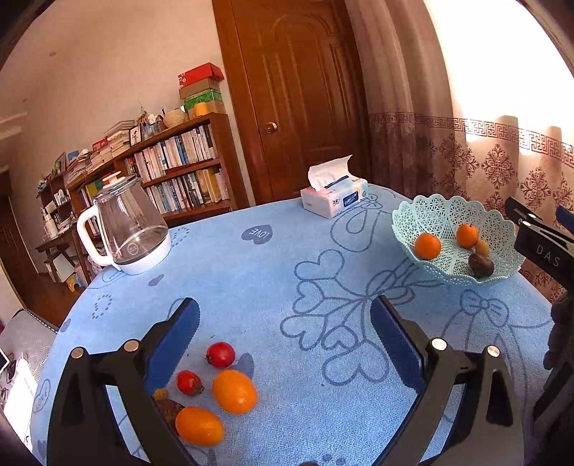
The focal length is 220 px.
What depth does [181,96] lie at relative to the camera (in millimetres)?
1021

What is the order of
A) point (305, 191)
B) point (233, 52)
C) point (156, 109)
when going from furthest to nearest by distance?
point (156, 109)
point (233, 52)
point (305, 191)

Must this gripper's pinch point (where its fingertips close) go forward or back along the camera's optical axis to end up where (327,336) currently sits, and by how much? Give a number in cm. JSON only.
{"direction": "forward", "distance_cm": 8.1}

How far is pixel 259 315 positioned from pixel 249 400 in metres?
0.12

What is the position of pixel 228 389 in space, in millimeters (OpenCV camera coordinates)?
(-46, 126, 145)

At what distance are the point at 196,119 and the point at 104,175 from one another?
101.8cm

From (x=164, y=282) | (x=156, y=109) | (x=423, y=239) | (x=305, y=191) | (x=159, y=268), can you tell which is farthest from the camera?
(x=156, y=109)

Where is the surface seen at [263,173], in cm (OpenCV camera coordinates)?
(-14.2, -40.8, 139.3)

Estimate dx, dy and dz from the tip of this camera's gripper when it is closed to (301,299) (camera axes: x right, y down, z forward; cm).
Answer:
(2.0, 4.3, 13.6)

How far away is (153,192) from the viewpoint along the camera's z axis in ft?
4.28

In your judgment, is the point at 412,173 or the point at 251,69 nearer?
the point at 412,173

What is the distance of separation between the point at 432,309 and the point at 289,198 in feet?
4.28

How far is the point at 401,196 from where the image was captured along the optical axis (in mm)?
480

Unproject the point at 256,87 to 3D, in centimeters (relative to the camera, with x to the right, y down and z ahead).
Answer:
(-17.6, -91.9, 112.8)

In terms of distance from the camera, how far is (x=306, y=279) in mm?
295

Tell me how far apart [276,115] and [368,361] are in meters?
1.35

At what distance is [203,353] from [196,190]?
1.25 m

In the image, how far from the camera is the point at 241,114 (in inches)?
47.85

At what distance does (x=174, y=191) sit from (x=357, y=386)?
57.30 inches

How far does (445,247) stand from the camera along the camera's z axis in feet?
0.91

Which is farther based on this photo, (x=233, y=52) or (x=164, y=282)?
(x=233, y=52)

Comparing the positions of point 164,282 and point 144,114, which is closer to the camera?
point 164,282

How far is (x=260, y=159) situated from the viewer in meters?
1.35

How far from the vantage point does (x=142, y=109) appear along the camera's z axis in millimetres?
1074

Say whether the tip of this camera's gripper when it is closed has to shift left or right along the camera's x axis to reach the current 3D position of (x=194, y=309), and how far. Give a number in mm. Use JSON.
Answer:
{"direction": "left", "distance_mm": 47}

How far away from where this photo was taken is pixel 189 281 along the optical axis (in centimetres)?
33.3

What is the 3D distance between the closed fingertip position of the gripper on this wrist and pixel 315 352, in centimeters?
10.9
